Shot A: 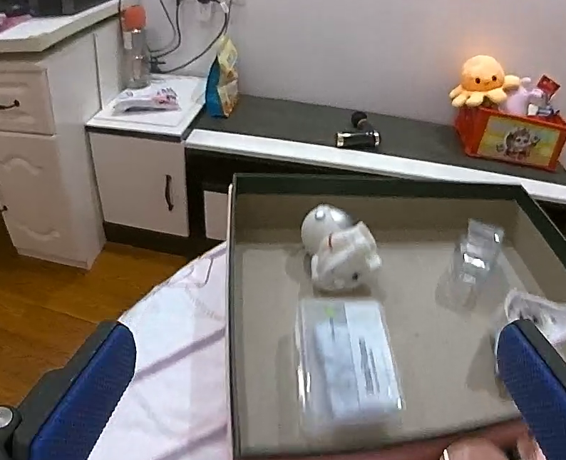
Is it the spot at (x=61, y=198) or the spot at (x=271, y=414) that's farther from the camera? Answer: the spot at (x=61, y=198)
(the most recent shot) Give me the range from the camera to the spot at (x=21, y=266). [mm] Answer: about 1259 millimetres
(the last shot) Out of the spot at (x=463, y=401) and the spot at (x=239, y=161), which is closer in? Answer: the spot at (x=463, y=401)
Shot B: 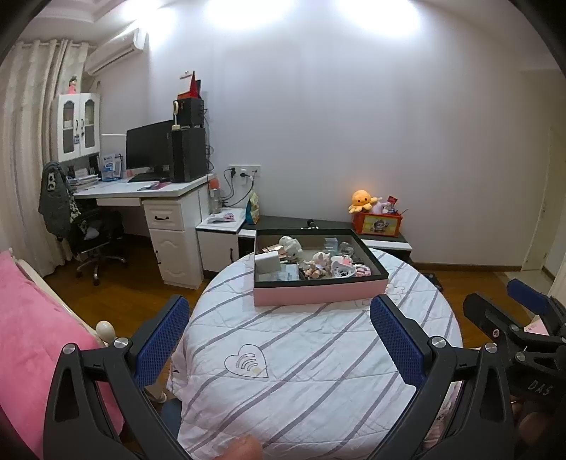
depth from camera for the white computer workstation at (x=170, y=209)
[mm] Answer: about 1208 millimetres
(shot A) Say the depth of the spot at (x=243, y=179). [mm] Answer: about 360 millimetres
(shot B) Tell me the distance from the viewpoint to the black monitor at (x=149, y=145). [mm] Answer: about 1438 millimetres
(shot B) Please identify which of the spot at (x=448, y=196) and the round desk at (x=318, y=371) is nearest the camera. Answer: the round desk at (x=318, y=371)
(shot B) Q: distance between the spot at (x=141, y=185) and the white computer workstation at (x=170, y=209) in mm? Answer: about 432 millimetres
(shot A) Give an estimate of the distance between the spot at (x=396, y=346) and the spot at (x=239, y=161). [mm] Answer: about 908 millimetres
